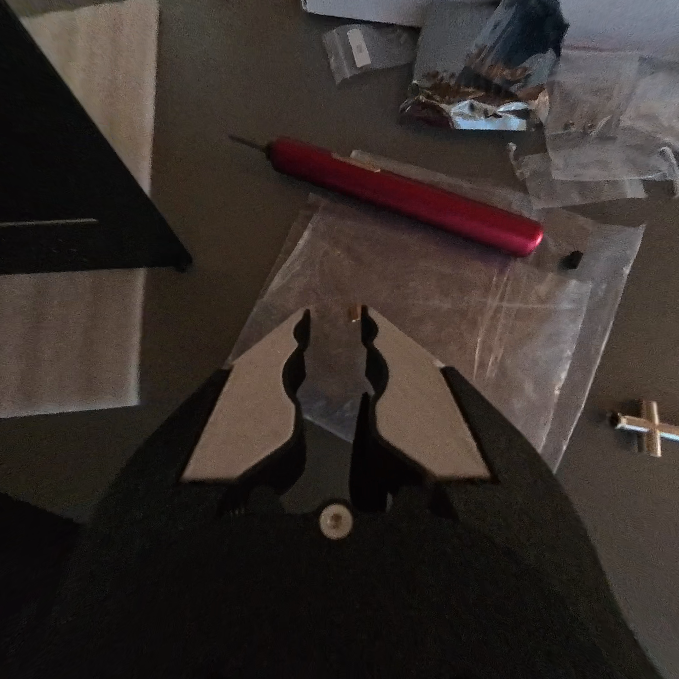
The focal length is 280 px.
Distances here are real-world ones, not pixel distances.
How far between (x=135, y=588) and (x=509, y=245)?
18.8 centimetres

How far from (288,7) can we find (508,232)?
0.789ft

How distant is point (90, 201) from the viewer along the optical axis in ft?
0.448

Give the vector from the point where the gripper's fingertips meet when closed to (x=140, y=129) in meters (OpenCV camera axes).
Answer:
(-0.139, -0.133, 0.048)

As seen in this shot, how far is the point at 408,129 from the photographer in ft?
0.615

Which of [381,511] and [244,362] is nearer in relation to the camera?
[244,362]

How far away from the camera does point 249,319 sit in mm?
170

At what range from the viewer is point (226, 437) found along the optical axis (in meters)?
0.071

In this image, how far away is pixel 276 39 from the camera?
20.9cm

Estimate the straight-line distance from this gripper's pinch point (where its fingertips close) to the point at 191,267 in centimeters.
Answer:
10.2

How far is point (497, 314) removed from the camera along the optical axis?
161mm

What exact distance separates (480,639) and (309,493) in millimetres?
124

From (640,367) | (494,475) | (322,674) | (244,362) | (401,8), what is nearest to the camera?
(322,674)

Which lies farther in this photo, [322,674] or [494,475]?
[494,475]

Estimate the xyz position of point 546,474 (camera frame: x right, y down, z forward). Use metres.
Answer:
(0.046, 0.030, 0.063)

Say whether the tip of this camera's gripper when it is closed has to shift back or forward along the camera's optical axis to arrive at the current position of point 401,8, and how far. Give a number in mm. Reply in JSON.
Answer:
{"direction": "forward", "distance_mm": 40}

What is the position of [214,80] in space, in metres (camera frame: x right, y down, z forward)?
(-0.090, -0.187, 0.206)

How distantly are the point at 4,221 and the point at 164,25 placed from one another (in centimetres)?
20.0

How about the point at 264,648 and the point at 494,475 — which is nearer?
the point at 264,648

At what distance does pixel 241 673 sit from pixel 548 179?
239 mm

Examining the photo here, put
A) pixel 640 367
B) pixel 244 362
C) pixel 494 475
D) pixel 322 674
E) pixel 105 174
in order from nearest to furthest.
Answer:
pixel 322 674
pixel 494 475
pixel 244 362
pixel 105 174
pixel 640 367

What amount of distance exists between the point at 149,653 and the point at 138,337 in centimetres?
17.1

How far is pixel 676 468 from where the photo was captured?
140 millimetres

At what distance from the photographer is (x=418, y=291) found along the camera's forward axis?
16.6 cm

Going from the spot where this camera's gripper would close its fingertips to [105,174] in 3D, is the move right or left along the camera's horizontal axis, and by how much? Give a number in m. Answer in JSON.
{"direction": "left", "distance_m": 0.103}

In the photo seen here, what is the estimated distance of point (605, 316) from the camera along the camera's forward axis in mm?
154

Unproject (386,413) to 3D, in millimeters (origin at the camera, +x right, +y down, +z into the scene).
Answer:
(13, 20, 78)
